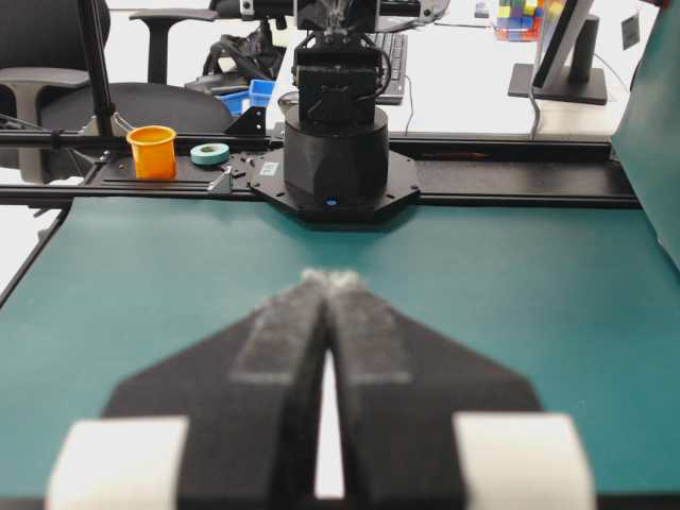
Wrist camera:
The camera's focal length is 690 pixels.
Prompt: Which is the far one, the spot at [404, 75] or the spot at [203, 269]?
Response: It's the spot at [404, 75].

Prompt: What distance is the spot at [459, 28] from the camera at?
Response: Maybe 57.5 inches.

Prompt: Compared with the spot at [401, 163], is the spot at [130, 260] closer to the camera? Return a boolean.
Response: True

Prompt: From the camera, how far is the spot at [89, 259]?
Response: The depth is 26.9 inches.

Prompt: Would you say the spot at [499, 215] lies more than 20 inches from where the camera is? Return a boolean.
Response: True

